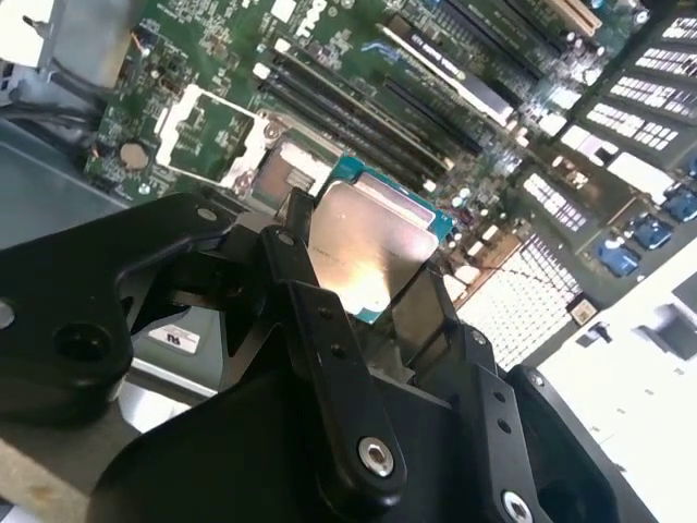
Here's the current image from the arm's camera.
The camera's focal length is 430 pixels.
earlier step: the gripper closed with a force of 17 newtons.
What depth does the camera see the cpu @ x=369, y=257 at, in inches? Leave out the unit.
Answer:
5.6
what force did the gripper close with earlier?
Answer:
17 newtons
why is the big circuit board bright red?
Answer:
it isn't red, it's green.
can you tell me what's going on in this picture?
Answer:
a black robotic gripper is holding a processor chip with a metal lid over a green circuit board inside an open computer case.
